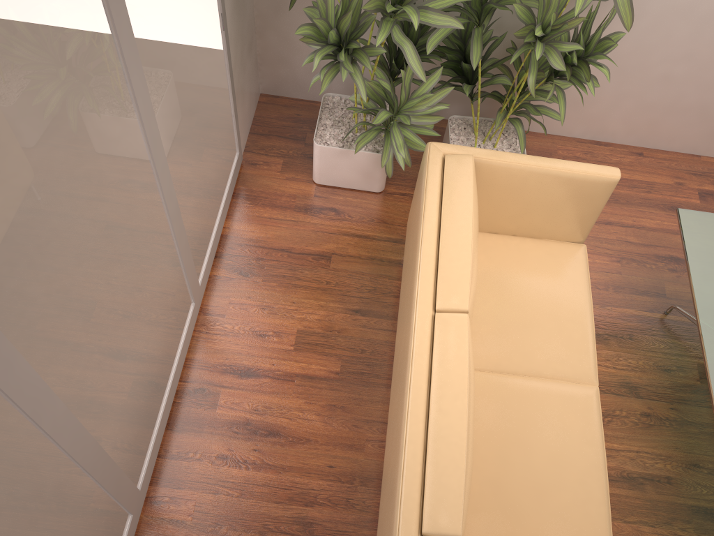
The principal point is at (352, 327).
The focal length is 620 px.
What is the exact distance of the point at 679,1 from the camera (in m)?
3.12

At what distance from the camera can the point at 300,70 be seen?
3756 mm

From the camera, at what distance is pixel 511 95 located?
10.5ft

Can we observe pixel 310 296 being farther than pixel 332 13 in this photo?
Yes

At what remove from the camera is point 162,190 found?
2.30 meters

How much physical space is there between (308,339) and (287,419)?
43 cm

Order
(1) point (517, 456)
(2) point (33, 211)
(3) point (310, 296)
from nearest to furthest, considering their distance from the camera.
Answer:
1. (2) point (33, 211)
2. (1) point (517, 456)
3. (3) point (310, 296)

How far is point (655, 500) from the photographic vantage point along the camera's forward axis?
280cm

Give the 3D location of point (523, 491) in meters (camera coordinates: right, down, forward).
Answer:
(0.65, 0.63, 2.35)

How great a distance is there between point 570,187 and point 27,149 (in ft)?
7.16

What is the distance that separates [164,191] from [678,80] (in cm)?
297

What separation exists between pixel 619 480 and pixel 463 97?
7.81ft

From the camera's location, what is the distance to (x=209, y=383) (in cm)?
293

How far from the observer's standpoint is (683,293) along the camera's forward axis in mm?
3390

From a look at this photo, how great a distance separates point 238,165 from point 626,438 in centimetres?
252

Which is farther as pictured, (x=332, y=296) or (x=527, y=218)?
(x=332, y=296)

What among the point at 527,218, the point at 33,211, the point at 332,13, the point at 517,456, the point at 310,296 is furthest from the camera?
the point at 310,296

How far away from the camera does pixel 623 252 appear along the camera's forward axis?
350 centimetres

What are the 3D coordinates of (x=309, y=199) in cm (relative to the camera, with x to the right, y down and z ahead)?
(-25, -74, 353)

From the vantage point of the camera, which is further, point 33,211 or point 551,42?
point 551,42

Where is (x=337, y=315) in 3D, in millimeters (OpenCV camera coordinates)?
(-76, -62, 3162)

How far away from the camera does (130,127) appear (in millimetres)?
1943

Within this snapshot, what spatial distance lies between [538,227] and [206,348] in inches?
67.4
